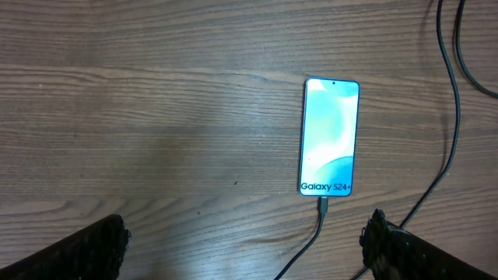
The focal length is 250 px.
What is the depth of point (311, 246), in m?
0.35
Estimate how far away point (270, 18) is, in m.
0.32
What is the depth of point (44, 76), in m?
0.29
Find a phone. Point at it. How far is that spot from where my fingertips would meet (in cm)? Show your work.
Where the fingertips would meet: pixel (247, 229), depth ≈ 9.5 cm
Phone: pixel (331, 94), depth ≈ 33.4 cm
Ahead = object depth − fingertip depth = 33.4 − 9.5 = 23.9 cm
Right of the fingertips ≈ 10.8 cm
Down from the fingertips ≈ -9.4 cm
Total distance = √(ahead² + right² + down²) = √(23.9² + 10.8² + (-9.4)²) = 27.9 cm
